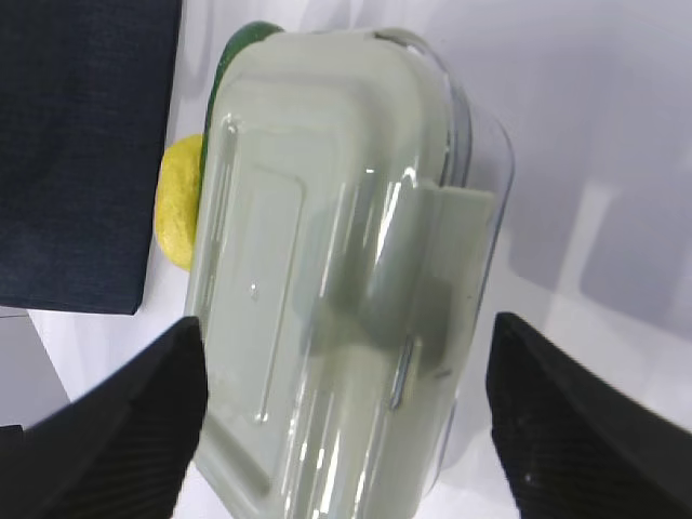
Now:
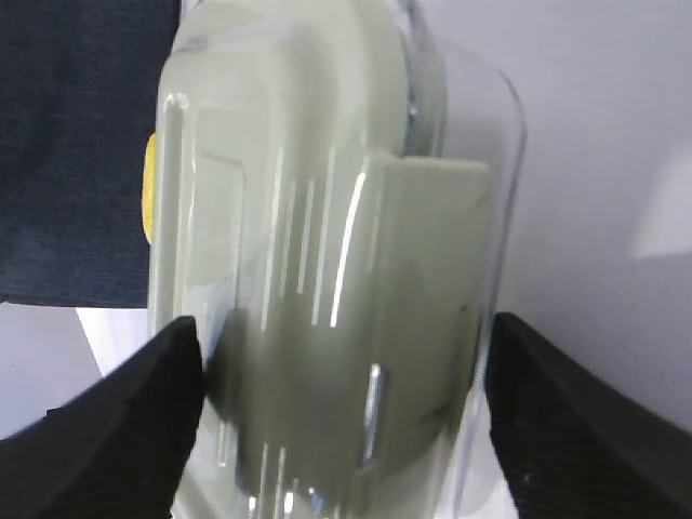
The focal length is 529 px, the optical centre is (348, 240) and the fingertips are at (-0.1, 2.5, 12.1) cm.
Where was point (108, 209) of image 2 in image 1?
[103, 217]
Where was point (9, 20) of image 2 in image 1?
[21, 41]
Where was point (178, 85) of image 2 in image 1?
[236, 109]
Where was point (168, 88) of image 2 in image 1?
[225, 109]
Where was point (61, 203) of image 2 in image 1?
[60, 210]
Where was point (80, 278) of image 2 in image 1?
[69, 282]
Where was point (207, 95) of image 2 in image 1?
[269, 121]
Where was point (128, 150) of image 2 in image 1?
[124, 165]
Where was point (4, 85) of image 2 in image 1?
[14, 101]
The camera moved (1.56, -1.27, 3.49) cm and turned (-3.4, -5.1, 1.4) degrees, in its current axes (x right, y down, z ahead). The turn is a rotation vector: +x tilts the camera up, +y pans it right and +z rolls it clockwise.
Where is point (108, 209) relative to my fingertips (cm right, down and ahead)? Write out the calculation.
Same point in image 1: (103, 217)
Lens distortion: small
Corrected for the turn = (103, 217) rotated by (3.4, 5.1, -1.4) degrees = (156, 192)
Shift in x = 156 - 108 = 48 px
Pixels from centre = 156 - 348 = -192 px
Depth = (focal length × move right - pixels from centre × move ahead) / shift = (529 × 1.56 - (-192) × 3.49) / 48 = (825.24 - (-670.08)) / 48 = 1495.32 / 48 = 31.2 cm
Right of the camera ≈ -14.0 cm
Down from the camera ≈ -1.8 cm
From the fingertips = (right, down, depth) - fingertips = (-14.0, -1.8, 31.2) - (-0.1, 2.5, 12.1) = (-13.9, -4.3, 19.1) cm
Between the fingers? no
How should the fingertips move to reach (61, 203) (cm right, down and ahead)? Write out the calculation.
Same point in image 1: (60, 210)
Lens distortion: small
Corrected for the turn = (60, 210) rotated by (3.4, 5.1, -1.4) degrees = (116, 187)
Shift in x = 116 - 61 = 55 px
Pixels from centre = 116 - 348 = -232 px
Depth = (focal length × move right - pixels from centre × move ahead) / shift = (529 × 1.56 - (-232) × 3.49) / 55 = (825.24 - (-809.68)) / 55 = 1634.92 / 55 = 29.7 cm
Right of the camera ≈ -15.9 cm
Down from the camera ≈ -2.0 cm
From the fingertips = (right, down, depth) - fingertips = (-15.9, -2.0, 29.7) - (-0.1, 2.5, 12.1) = (-15.8, -4.5, 17.6) cm
Between the fingers? no
